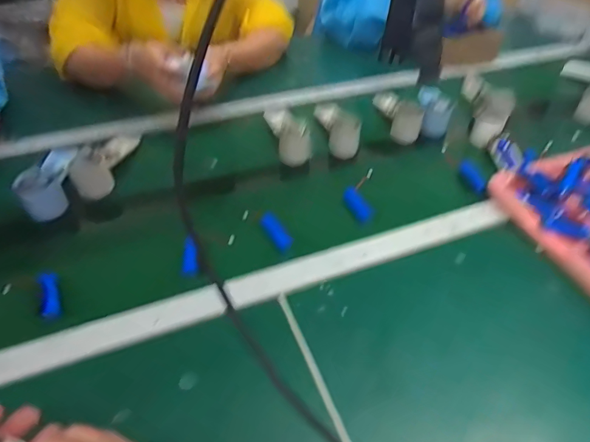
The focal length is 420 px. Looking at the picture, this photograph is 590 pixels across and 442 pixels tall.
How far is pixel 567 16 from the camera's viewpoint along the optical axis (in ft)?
3.732

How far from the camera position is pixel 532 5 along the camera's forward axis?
46.17 inches

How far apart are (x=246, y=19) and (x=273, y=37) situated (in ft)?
0.279

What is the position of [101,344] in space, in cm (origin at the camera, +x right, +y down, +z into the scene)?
(-21.7, 13.9, 49.2)

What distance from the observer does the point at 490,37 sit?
0.958 meters

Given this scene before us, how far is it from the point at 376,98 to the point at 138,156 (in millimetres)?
473

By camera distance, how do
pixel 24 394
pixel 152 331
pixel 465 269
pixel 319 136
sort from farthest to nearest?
pixel 319 136 > pixel 465 269 > pixel 152 331 > pixel 24 394

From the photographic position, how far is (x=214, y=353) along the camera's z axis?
46.3 centimetres

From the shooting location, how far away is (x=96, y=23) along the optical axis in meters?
0.901

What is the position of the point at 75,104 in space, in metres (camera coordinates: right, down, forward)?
(-0.459, -0.244, 0.919)

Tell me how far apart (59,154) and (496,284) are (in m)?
0.687

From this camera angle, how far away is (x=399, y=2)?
375 millimetres

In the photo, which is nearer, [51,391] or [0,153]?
[51,391]

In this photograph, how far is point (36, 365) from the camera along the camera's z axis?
1.547 ft

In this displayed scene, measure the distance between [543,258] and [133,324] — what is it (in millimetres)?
543

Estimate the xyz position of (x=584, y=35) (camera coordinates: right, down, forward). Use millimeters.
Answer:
(740, -474, 1034)

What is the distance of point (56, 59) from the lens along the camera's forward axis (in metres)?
0.823

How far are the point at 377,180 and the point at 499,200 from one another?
0.674ft

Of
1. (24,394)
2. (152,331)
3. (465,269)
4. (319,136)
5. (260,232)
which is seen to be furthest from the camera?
(319,136)

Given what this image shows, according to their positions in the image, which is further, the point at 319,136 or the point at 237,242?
the point at 319,136

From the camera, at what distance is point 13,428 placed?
35.5 centimetres

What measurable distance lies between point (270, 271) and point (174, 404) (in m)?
0.178

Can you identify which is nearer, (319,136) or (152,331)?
(152,331)
